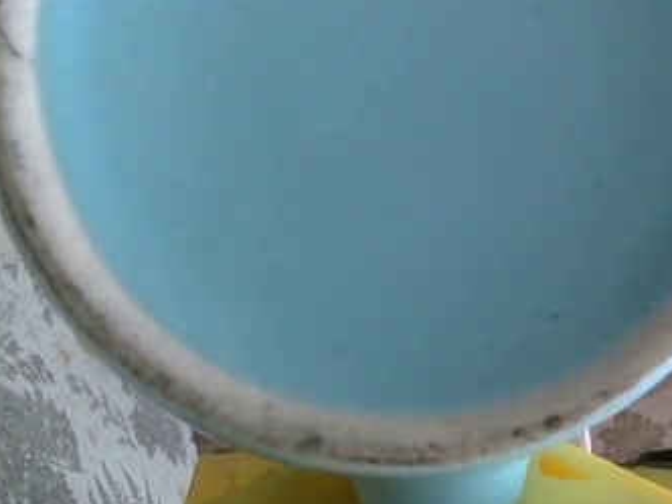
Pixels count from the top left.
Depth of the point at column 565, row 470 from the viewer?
Along the camera's viewing axis, the point at column 565, row 470 is 7.9 cm out.
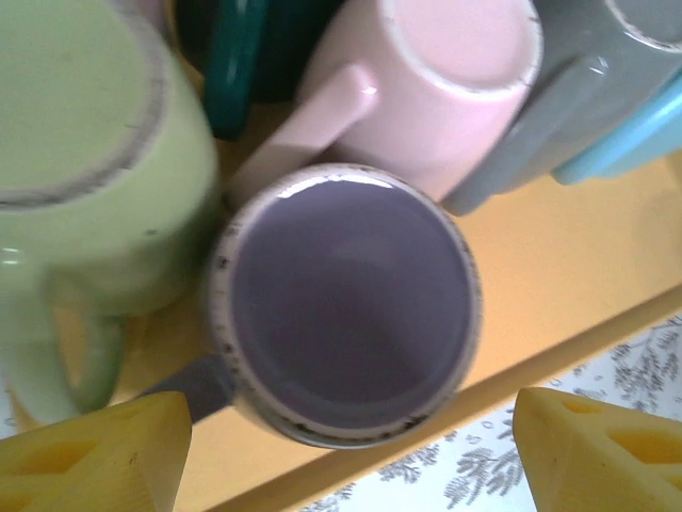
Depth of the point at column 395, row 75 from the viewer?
Along the camera's viewing axis, the point at column 395, row 75 is 10.8 cm out.
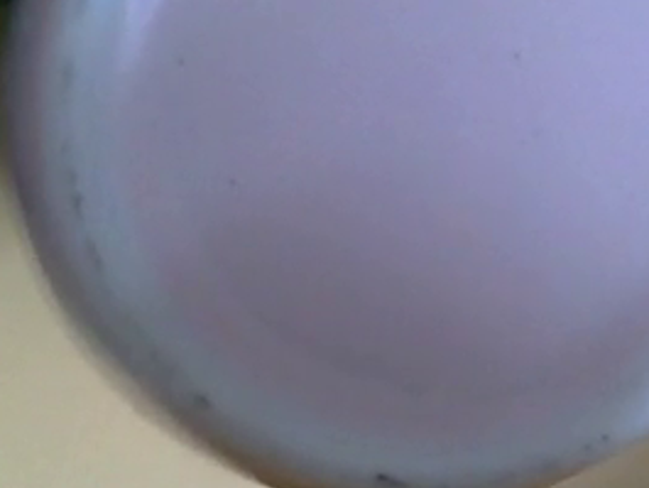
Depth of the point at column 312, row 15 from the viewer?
Along the camera's viewing axis, the point at column 312, row 15 is 6.3 cm out.
